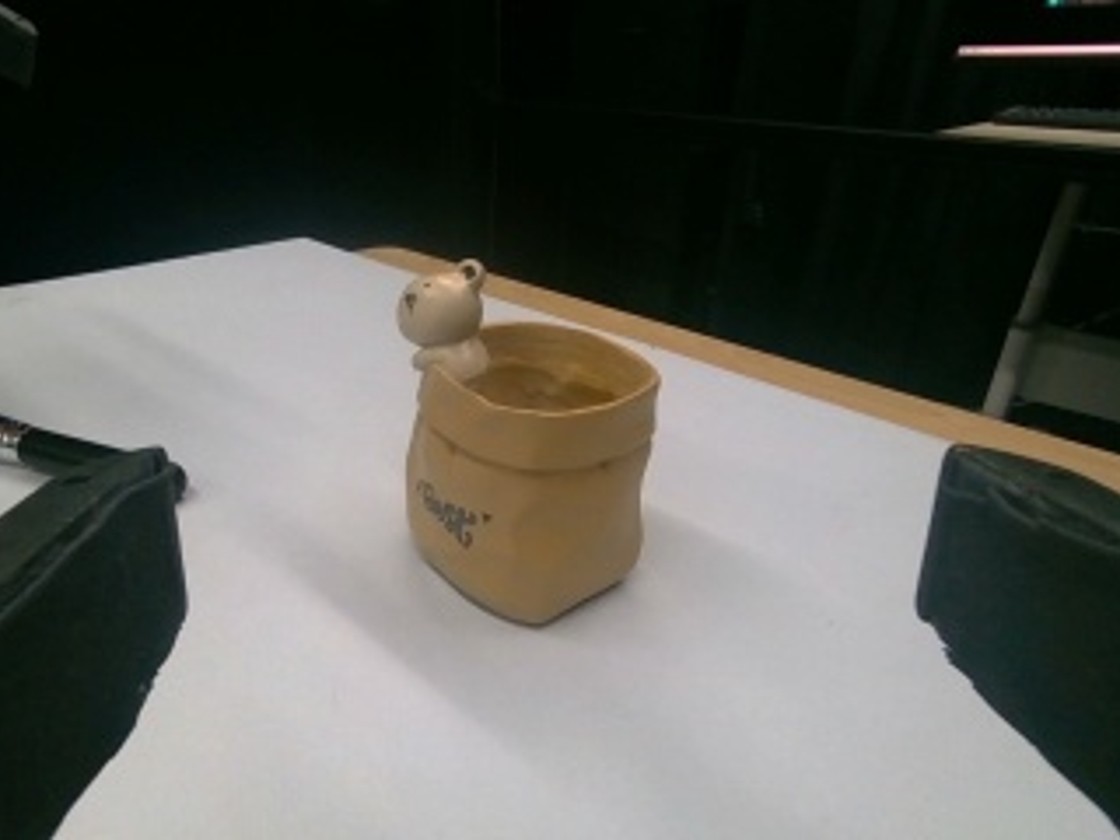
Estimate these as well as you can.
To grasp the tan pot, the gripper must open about 8 centimetres.
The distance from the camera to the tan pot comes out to 22 centimetres.
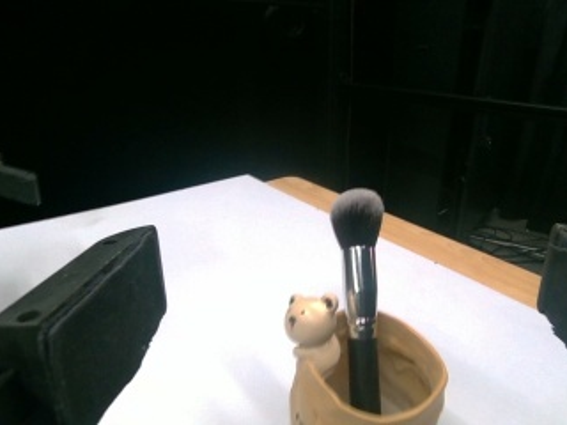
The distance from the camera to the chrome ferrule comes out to 21 centimetres.
